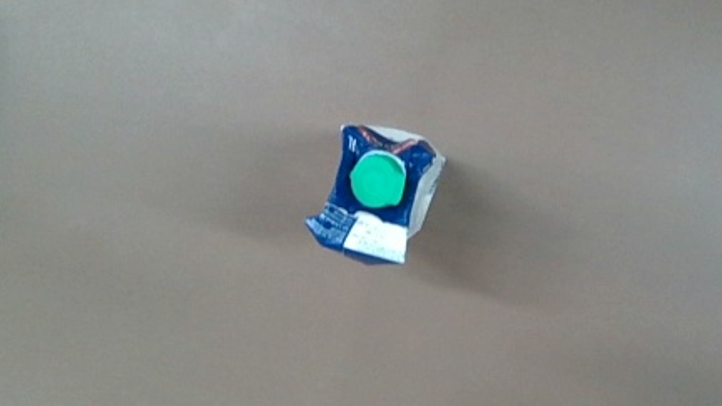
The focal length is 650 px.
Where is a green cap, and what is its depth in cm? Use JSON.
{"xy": [380, 177], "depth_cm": 38.4}
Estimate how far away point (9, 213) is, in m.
0.60
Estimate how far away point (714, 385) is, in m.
0.59
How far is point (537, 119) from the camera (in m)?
0.57
